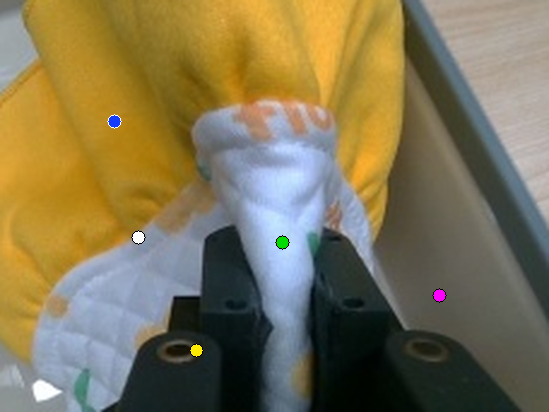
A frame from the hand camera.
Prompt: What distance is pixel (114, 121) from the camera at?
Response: 12.6 centimetres

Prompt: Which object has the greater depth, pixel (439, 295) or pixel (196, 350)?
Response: Pixel (439, 295)

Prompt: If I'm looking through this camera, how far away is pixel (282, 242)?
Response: 8.2 centimetres

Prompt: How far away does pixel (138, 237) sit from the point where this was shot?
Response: 12.8 centimetres

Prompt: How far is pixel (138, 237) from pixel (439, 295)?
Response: 10.3 centimetres

